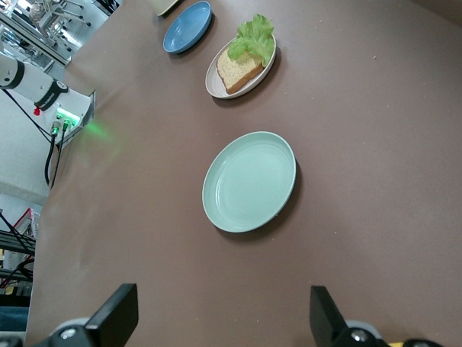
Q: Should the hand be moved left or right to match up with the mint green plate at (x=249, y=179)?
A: Right.
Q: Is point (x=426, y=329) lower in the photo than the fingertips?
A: Yes.
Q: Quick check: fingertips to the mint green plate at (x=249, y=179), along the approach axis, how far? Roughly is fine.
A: About 16 in.
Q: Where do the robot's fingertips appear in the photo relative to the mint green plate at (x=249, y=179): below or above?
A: Below.
